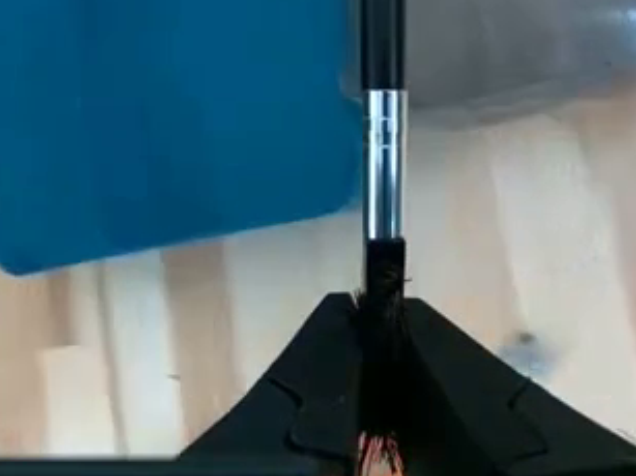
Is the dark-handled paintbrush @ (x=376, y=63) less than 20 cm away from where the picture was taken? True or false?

True.

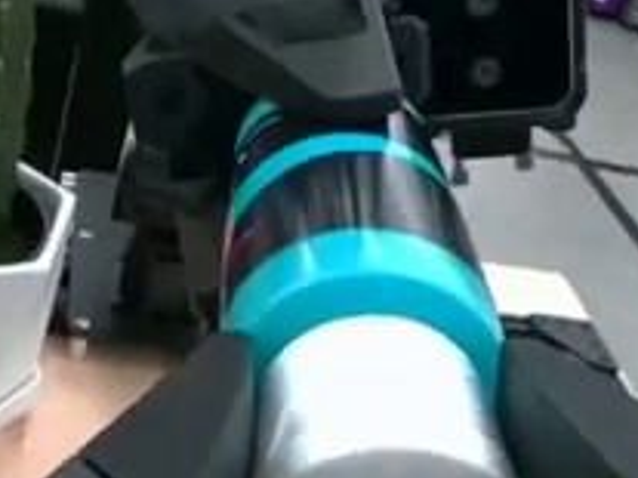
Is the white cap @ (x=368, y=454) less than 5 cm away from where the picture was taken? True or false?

False.

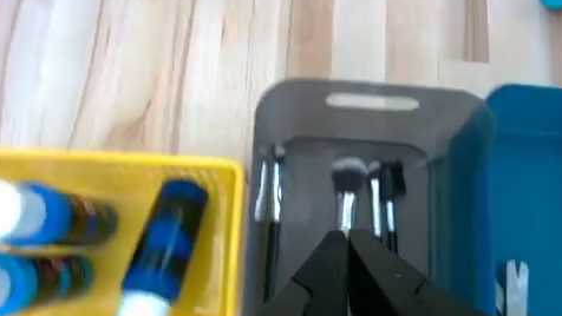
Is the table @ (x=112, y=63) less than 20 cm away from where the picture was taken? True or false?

False.

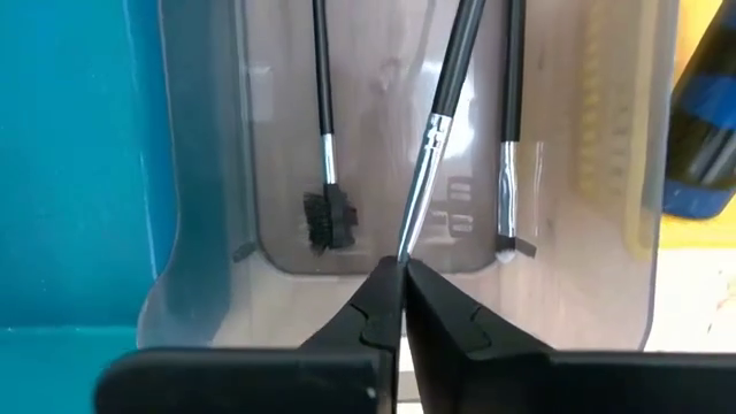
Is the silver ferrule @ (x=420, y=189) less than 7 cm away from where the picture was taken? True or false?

False.

